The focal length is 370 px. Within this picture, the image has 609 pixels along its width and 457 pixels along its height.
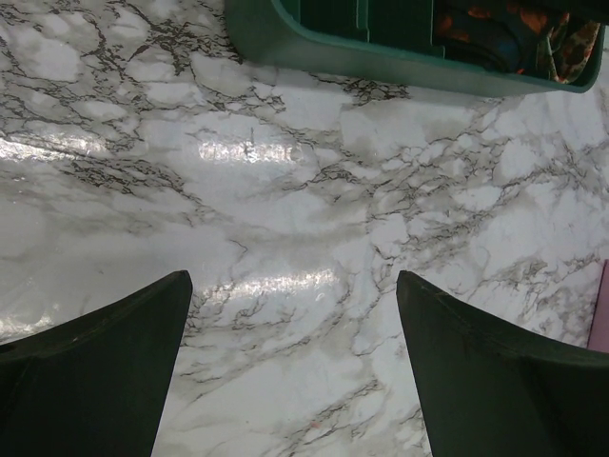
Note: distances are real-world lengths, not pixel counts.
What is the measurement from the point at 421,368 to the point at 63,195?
8.07 inches

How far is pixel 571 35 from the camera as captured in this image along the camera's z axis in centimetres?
29.1

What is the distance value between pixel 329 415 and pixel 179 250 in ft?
0.658

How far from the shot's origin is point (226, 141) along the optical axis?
9.77 inches

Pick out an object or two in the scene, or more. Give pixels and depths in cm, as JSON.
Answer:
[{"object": "marble counter", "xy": [286, 219], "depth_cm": 27.8}]

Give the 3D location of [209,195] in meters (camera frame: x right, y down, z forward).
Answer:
(-0.065, -0.025, 0.248)

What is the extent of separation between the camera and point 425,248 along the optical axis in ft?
1.169

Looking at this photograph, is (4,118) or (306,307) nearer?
(4,118)

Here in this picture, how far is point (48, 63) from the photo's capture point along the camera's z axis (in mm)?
196

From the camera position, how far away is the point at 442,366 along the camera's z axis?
0.330ft

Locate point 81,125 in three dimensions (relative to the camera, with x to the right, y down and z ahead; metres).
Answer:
(-0.127, -0.060, 0.207)

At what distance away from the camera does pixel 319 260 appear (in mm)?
298

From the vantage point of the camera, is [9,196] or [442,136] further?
[442,136]

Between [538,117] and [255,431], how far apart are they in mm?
435

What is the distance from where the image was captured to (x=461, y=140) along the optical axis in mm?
359

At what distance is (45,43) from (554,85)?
336 mm

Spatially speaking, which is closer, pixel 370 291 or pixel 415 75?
pixel 415 75

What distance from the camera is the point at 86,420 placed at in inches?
3.17
